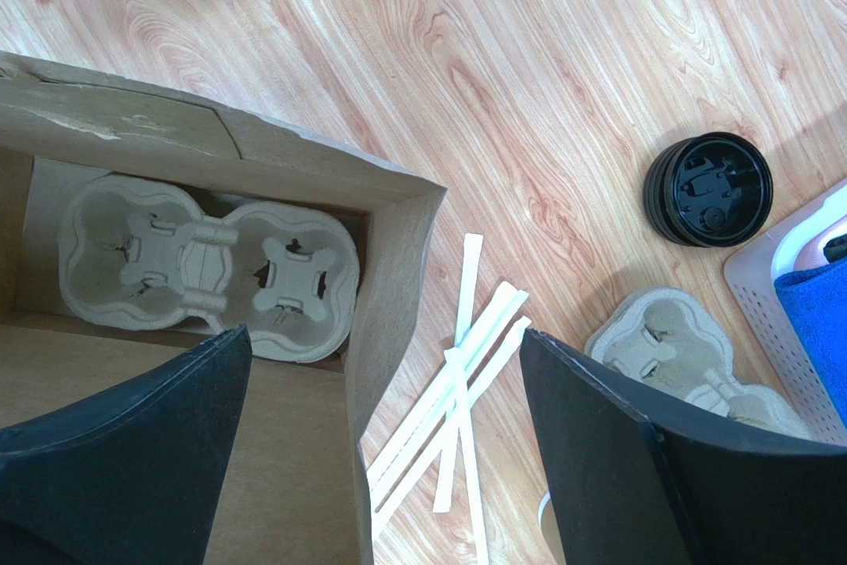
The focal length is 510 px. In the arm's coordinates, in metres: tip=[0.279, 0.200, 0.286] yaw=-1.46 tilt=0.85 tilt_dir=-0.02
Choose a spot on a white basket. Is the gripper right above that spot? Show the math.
White basket: at (797, 247)
Where the gripper would land: (343, 291)
Error right in the picture ≈ 0.307 m
Error up in the picture ≈ 0.030 m
Picture right, in the arm's axes = (cos(yaw), sin(yaw)) = (cos(-1.46), sin(-1.46)) = (0.111, -0.994)
Picture up, in the arm's axes = (-sin(yaw), cos(yaw)) = (0.994, 0.111)
Move = error right · picture right + error up · picture up = 0.307 · (0.111, -0.994) + 0.030 · (0.994, 0.111) = (0.064, -0.302) m
New position = tip + move = (0.279, 0.200) + (0.064, -0.302) = (0.343, -0.102) m
Distance to move = √(0.064² + (-0.302)²) = 0.309 m
Lined up (within 0.02 m)? 0.309 ≥ 0.02, so no
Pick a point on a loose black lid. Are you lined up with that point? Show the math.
Loose black lid: at (710, 189)
Where the gripper would land: (343, 291)
Error right in the picture ≈ 0.300 m
Error up in the picture ≈ 0.079 m
Picture right, in the arm's axes = (cos(yaw), sin(yaw)) = (cos(-1.46), sin(-1.46)) = (0.111, -0.994)
Picture up, in the arm's axes = (-sin(yaw), cos(yaw)) = (0.994, 0.111)
Move = error right · picture right + error up · picture up = 0.300 · (0.111, -0.994) + 0.079 · (0.994, 0.111) = (0.112, -0.289) m
New position = tip + move = (0.279, 0.200) + (0.112, -0.289) = (0.391, -0.089) m
Distance to move = √(0.112² + (-0.289)²) = 0.310 m
Lined up (within 0.02 m)? 0.310 ≥ 0.02, so no
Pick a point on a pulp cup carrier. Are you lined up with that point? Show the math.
Pulp cup carrier: at (204, 278)
Where the gripper would land: (343, 291)
Error right in the picture ≈ -0.102 m
Error up in the picture ≈ 0.011 m
Picture right, in the arm's axes = (cos(yaw), sin(yaw)) = (cos(-1.46), sin(-1.46)) = (0.111, -0.994)
Picture up, in the arm's axes = (-sin(yaw), cos(yaw)) = (0.994, 0.111)
Move = error right · picture right + error up · picture up = -0.102 · (0.111, -0.994) + 0.011 · (0.994, 0.111) = (0.000, 0.103) m
New position = tip + move = (0.279, 0.200) + (0.000, 0.103) = (0.279, 0.303) m
Distance to move = √(0.000² + 0.103²) = 0.103 m
Lined up (within 0.02 m)? 0.103 ≥ 0.02, so no
